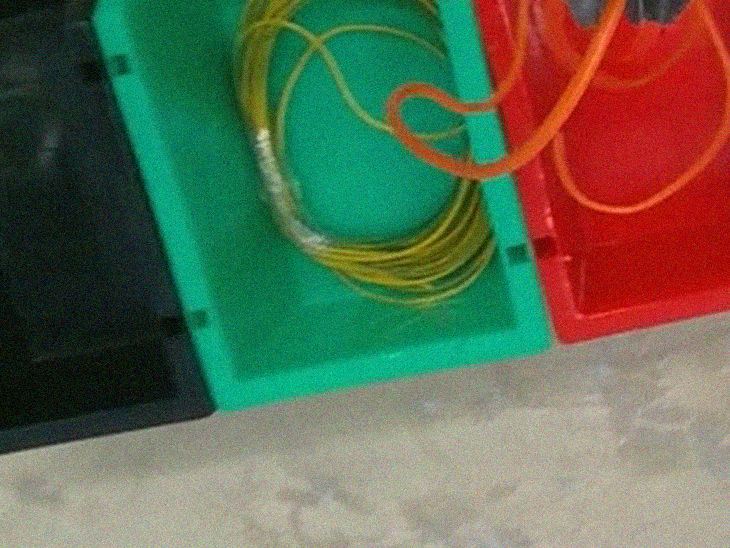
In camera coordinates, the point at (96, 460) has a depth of 48.4 cm.
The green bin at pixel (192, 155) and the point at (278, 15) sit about 6.7 cm from each other.
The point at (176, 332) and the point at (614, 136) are 17.8 cm apart.
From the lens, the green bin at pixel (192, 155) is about 36.8 cm away.
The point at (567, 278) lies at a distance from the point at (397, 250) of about 9.6 cm.
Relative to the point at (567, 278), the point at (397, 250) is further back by 8.0 cm.
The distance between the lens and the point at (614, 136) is 38.6 cm.
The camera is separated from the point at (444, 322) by 36.2 cm.
